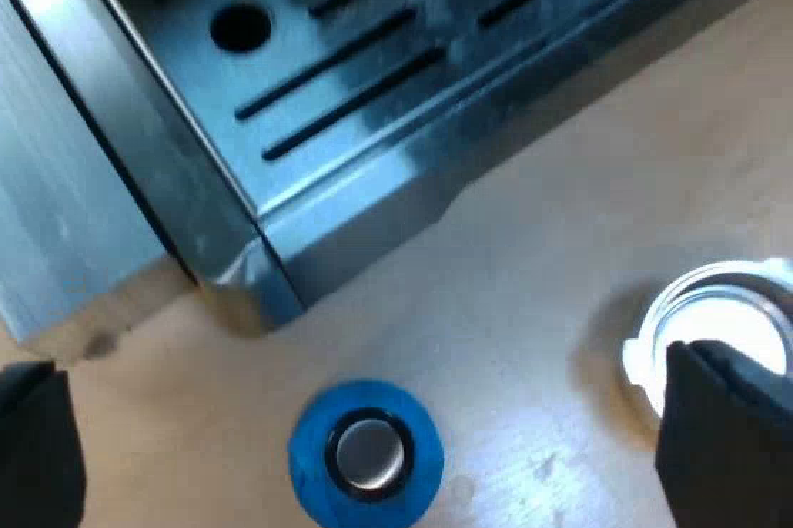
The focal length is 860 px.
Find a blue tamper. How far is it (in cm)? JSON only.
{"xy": [365, 455], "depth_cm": 27.9}
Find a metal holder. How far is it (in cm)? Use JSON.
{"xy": [715, 316], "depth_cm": 28.4}
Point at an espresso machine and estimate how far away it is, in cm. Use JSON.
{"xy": [352, 73], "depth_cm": 26.5}
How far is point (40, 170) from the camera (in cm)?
26.3
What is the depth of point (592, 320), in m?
0.306
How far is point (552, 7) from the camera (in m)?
0.271
